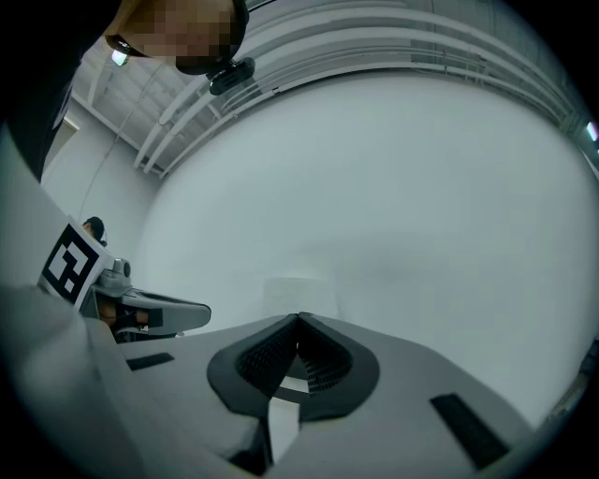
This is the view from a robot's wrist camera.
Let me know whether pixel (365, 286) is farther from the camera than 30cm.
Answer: No.
